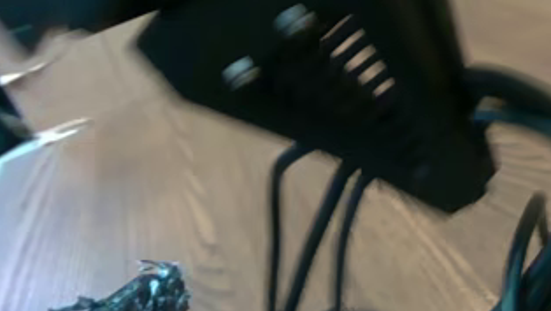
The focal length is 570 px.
- does the spot at pixel (221, 225) sit closer to the lens than the spot at pixel (60, 174) does
- Yes
- Give an estimate of the distance between the spot at pixel (60, 174) and the spot at pixel (539, 58). (Unit: cm)
- About 64.1 cm.
- Verify: the spot at pixel (297, 213) has smaller depth from the camera than the spot at pixel (497, 51).
- Yes
- which is nearer, the spot at pixel (267, 199) or the spot at pixel (234, 64)
- The spot at pixel (234, 64) is the nearer one.
- Q: distance between the spot at pixel (297, 213) and the spot at pixel (234, 64) in cm?
- It comes to 42.0 cm.
- Camera-to-spot at pixel (539, 58) range in cm?
- That's 61.2 cm.
